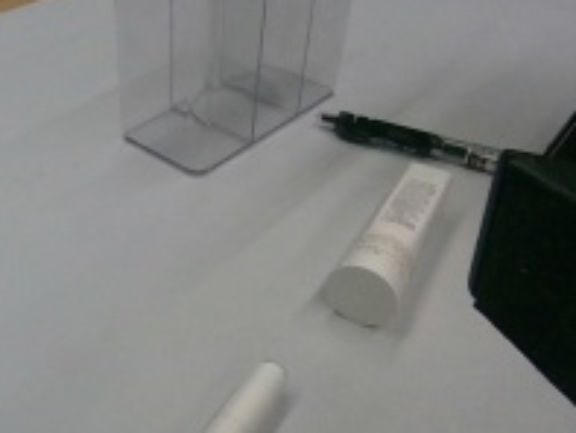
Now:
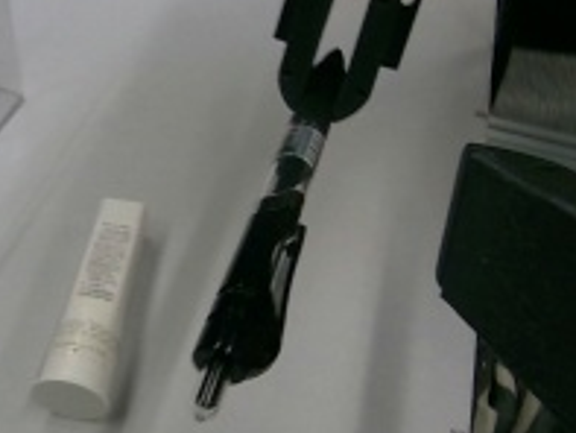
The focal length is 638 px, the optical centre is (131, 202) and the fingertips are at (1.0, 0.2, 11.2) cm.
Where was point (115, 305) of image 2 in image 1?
[416, 236]
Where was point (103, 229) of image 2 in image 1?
[410, 181]
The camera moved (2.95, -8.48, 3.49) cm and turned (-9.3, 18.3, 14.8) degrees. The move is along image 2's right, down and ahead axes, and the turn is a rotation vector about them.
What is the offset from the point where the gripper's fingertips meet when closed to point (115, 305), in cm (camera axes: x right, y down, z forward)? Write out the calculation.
In image 1: (416, 236)
Lens distortion: small
Corrected for the turn = (416, 236) rotated by (9.3, -18.3, -14.8) degrees = (185, 90)
Disparity in y = 90 - 305 = -215 px
Pixels from centre = 90 - 202 = -112 px
Depth = (focal length · move down - pixels from centre · move ahead) / disparity = (638 · (-8.48) - (-112) · 3.49) / (-215) = (-5410.24 - (-390.88)) / (-215) = -5019.36 / (-215) = 23.3 cm
Right of the camera = (x - centre x) · depth / focal length = (115 - 131) · 23.3 / 638 = -0.6 cm
Down from the camera = (y - centre y) · depth / focal length = (305 - 202) · 23.3 / 638 = 3.8 cm
Offset = (right, down, depth) - fingertips = (-0.6, 3.8, 23.3) - (1.0, 0.2, 11.2) = (-1.6, 3.6, 12.1) cm
Between the fingers? no
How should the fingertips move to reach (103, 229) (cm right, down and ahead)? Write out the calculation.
In image 1: (410, 181)
Lens distortion: small
Corrected for the turn = (410, 181) rotated by (9.3, -18.3, -14.8) degrees = (170, 40)
Disparity in y = 40 - 229 = -189 px
Pixels from centre = 40 - 202 = -162 px
Depth = (focal length · move down - pixels from centre · move ahead) / disparity = (638 · (-8.48) - (-162) · 3.49) / (-189) = (-5410.24 - (-565.38)) / (-189) = -4844.86 / (-189) = 25.6 cm
Right of the camera = (x - centre x) · depth / focal length = (103 - 131) · 25.6 / 638 = -1.1 cm
Down from the camera = (y - centre y) · depth / focal length = (229 - 202) · 25.6 / 638 = 1.1 cm
Offset = (right, down, depth) - fingertips = (-1.1, 1.1, 25.6) - (1.0, 0.2, 11.2) = (-2.1, 0.9, 14.4) cm
Between the fingers? no
